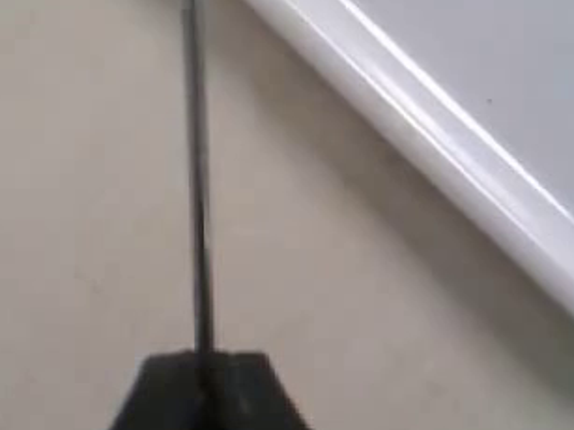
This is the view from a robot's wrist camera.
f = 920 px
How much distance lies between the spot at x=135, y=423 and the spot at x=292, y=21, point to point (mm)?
132 mm.
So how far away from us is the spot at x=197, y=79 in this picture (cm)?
21.3 cm.
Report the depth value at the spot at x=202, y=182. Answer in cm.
21.3 cm.
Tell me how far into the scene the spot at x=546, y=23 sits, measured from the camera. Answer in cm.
21.6 cm.
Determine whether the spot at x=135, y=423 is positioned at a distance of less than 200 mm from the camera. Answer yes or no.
Yes.
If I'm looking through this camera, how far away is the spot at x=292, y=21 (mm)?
209 mm.
